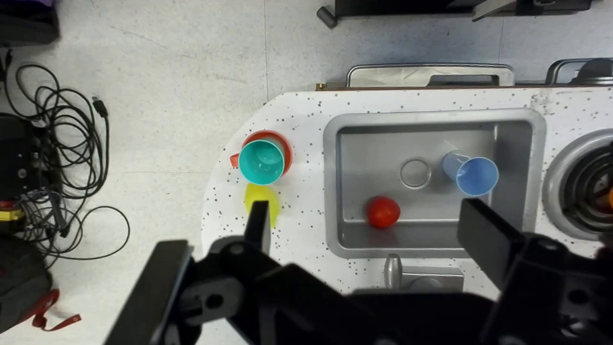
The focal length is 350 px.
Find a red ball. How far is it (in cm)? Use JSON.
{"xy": [383, 211], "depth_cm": 46.7}
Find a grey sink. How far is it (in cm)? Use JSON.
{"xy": [416, 139], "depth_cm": 47.1}
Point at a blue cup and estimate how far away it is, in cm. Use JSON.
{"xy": [477, 177], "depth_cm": 40.8}
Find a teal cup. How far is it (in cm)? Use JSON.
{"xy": [261, 161], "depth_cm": 42.4}
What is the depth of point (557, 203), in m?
0.391
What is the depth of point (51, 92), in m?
0.996
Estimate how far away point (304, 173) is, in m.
0.436
